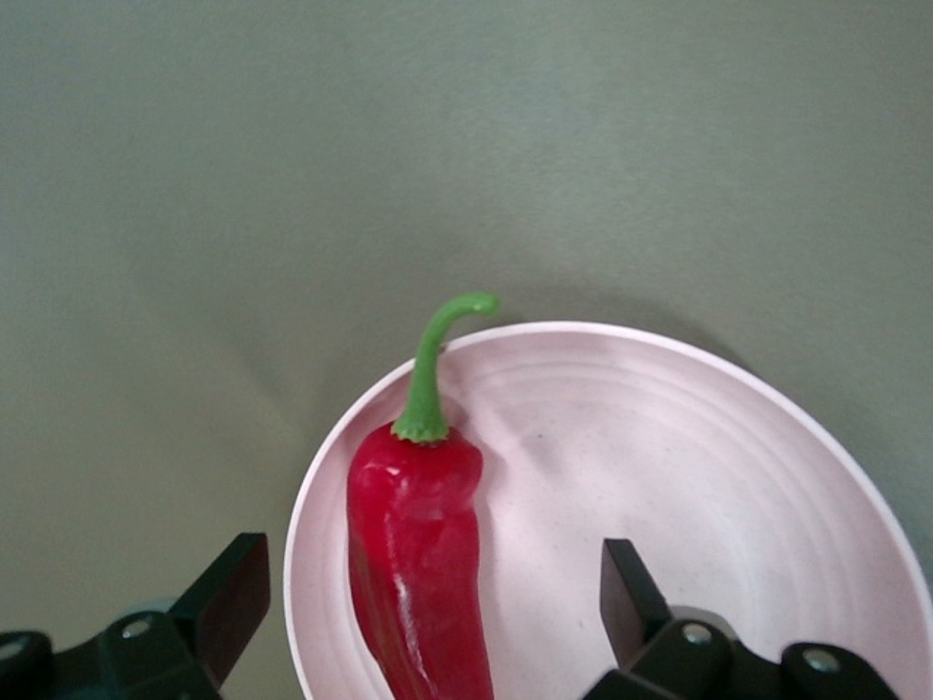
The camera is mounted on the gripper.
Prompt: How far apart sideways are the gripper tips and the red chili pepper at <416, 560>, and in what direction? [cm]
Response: Should be 0.6 centimeters to the left.

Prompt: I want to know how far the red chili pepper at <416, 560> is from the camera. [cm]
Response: Its depth is about 17.0 centimeters.

